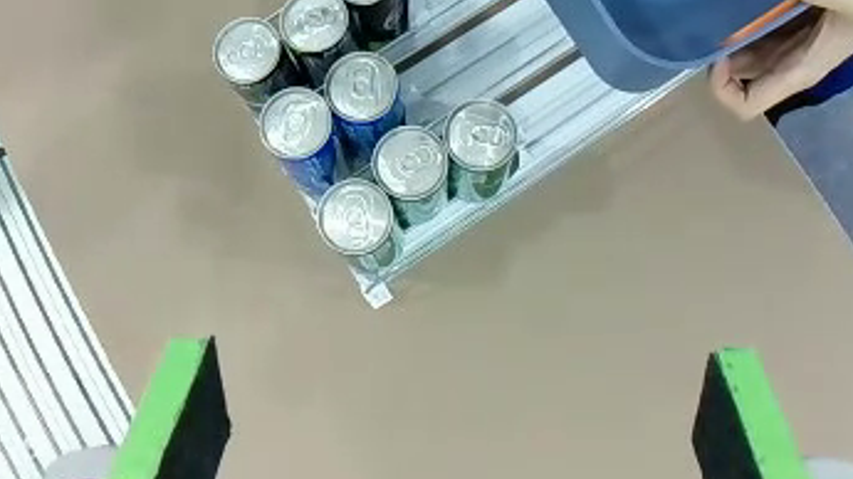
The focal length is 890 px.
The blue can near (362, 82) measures 4 cm across.
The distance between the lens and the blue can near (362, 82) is 62 cm.
